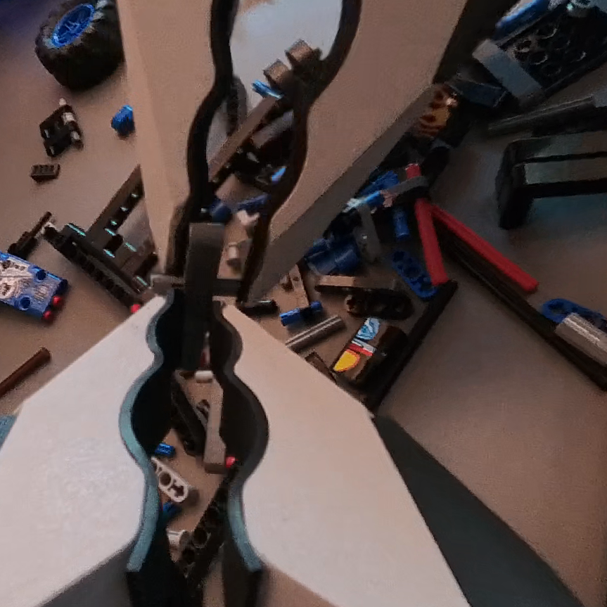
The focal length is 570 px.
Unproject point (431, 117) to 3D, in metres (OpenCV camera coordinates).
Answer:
(0.041, -0.065, 0.223)

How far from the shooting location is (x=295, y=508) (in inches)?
2.99

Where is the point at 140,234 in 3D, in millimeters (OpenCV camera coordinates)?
(-81, -32, 265)

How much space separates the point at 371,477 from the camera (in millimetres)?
83

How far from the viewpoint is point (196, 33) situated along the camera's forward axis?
0.12 meters

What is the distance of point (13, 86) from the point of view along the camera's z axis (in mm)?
369

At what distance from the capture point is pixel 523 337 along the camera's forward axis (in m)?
0.19

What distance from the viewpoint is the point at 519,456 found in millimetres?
173

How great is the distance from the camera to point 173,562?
18.0 centimetres

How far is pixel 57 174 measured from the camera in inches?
12.09

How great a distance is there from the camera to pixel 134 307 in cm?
22.5

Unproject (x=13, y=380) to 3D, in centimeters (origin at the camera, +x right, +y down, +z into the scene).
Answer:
(-14.0, 3.7, 24.7)
